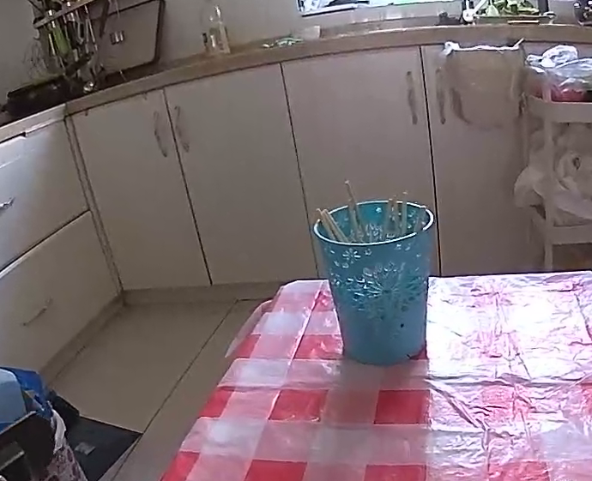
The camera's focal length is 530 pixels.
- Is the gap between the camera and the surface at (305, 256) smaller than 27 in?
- nope
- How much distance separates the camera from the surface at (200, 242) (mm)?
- about 1695 mm
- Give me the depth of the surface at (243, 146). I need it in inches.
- about 60.0 in
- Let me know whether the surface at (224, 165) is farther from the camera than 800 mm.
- yep
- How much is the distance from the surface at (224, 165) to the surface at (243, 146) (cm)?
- about 8.8 cm
